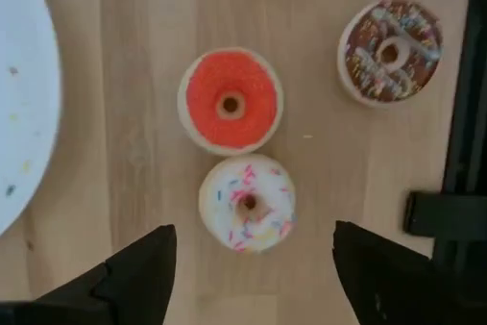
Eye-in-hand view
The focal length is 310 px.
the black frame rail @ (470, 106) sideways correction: Right by 122 mm
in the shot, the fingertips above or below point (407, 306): Above
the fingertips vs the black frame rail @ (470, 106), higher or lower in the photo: Lower
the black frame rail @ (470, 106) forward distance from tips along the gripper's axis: 72 mm
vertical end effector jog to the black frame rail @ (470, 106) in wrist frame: Up by 34 mm
